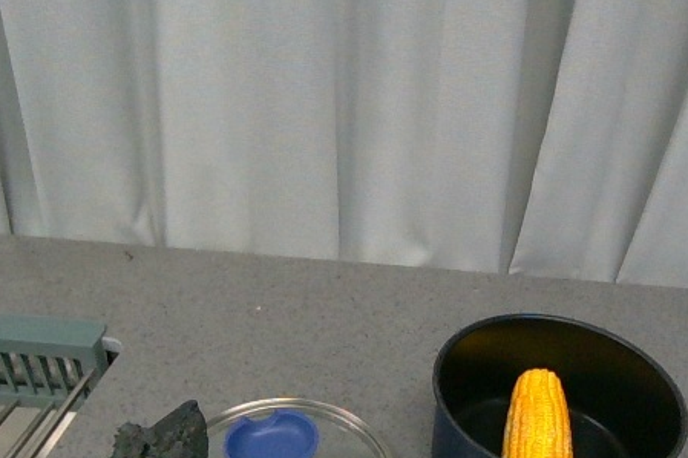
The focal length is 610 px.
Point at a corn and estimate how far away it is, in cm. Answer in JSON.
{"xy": [540, 426], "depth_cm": 41.2}
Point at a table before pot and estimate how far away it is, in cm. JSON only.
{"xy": [222, 330], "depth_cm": 58.8}
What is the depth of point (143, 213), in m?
0.708
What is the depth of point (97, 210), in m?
0.698
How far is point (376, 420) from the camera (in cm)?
49.5
